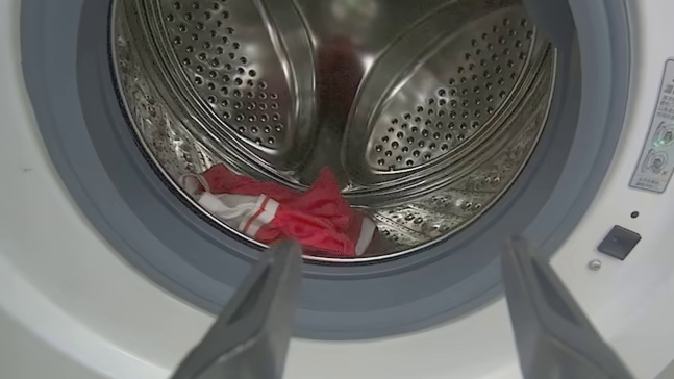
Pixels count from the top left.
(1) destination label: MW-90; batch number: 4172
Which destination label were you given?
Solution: The destination label is MW-90.
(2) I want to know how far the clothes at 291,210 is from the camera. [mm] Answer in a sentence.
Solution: The range from the camera to the clothes at 291,210 is 460mm.
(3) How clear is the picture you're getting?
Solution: It's fairly soft and a bit grainy, but bright enough to make things out.
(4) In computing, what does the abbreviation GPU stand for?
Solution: Graphics processing unit
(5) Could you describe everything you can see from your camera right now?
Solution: I'm looking into the open drum of a front-loading washing machine with a white body and a grey rubber-like ring around the opening. A small bundle of red and white fabric lies at the bottom left of the shiny metal drum. Two grey gripper fingers reach in from the bottom of the view.
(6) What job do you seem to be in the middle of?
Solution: Loading or unloading laundry
